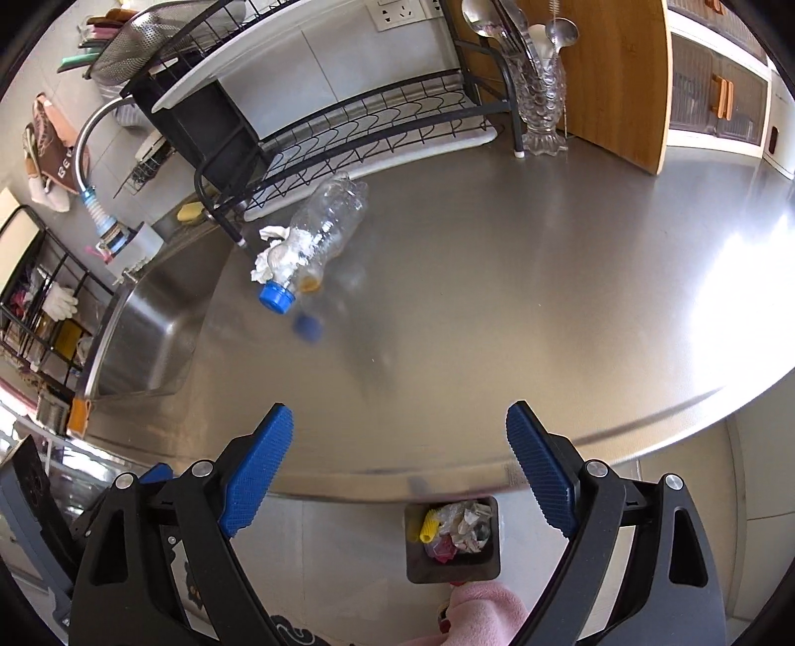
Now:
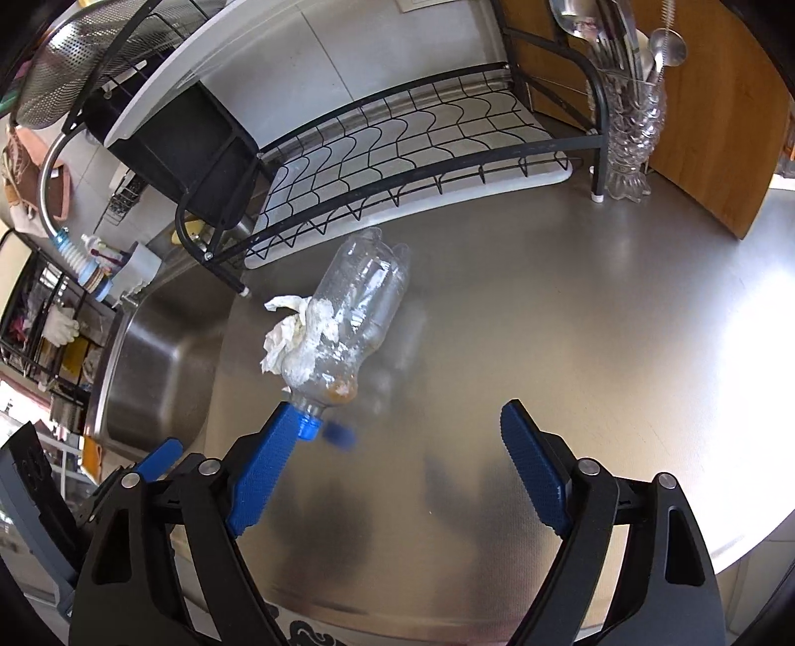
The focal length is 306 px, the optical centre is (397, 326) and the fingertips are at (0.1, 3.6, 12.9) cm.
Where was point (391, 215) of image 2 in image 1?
[359, 173]
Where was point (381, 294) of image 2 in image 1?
[346, 211]
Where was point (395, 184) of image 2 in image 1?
[359, 144]
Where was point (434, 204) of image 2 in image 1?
[389, 164]
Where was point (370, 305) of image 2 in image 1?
[337, 218]
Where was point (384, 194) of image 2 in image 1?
[353, 155]
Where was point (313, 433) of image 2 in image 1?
[286, 306]
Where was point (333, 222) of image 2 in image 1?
[316, 179]
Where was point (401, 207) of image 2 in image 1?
[366, 166]
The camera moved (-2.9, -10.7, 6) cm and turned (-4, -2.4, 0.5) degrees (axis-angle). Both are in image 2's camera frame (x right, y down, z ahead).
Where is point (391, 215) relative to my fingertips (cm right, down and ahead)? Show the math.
Match in image 1: (359, 173)
Lens distortion: too large to triangulate
Depth by eye ≈ 26.0 cm
Right of the camera ≈ -0.5 cm
Down from the camera ≈ -9.8 cm
From the fingertips = (right, down, depth) − fingertips = (-0.5, -9.8, 26.0) − (0.1, 3.6, 12.9) = (-0.6, -13.4, 13.1) cm
Between the fingers? no
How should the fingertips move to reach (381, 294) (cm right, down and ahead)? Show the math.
Match in image 1: (346, 211)
Lens distortion: too large to triangulate
Depth by eye ≈ 21.0 cm
Right of the camera = (x − centre x) × depth / focal length = (381 − 397) × 21.0 / 306 = -1.1 cm
Down from the camera = (y − centre y) × depth / focal length = (294 − 326) × 21.0 / 306 = -2.2 cm
From the fingertips = (right, down, depth) − fingertips = (-1.1, -2.2, 21.0) − (0.1, 3.6, 12.9) = (-1.2, -5.8, 8.1) cm
Between the fingers? no
